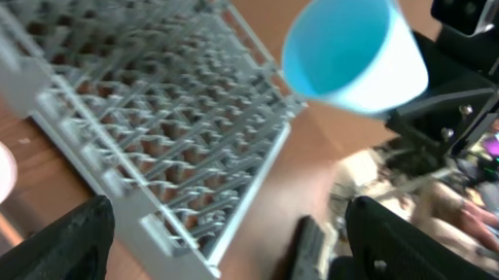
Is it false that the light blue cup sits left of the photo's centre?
yes
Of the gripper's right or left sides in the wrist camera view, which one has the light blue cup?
right
